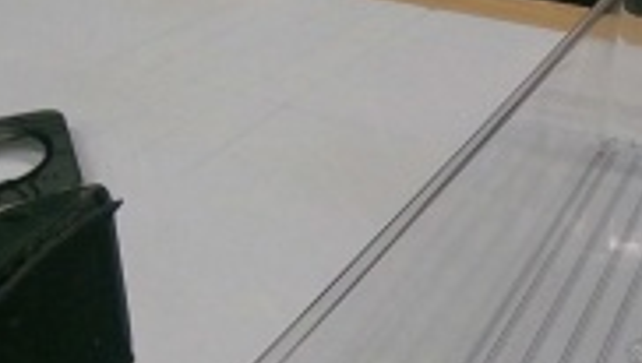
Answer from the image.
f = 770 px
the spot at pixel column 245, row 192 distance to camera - 32.0 cm
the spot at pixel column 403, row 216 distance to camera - 16.7 cm
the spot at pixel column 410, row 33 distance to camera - 45.2 cm
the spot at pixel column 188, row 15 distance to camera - 49.4 cm
